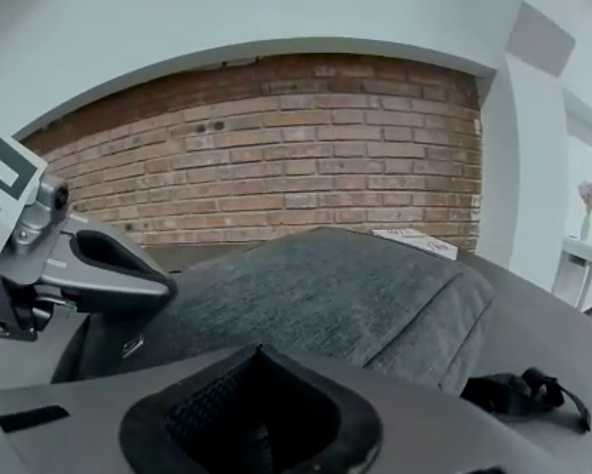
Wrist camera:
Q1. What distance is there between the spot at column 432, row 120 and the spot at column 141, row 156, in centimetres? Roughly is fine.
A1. 114 centimetres

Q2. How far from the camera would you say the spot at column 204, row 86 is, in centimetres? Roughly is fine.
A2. 65 centimetres

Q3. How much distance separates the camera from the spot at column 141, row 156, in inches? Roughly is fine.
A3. 27 inches

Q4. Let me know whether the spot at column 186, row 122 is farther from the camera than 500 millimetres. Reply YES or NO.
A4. YES

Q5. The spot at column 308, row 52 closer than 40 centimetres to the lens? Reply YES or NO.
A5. NO

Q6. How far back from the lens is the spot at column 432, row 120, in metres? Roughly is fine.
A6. 0.72 metres

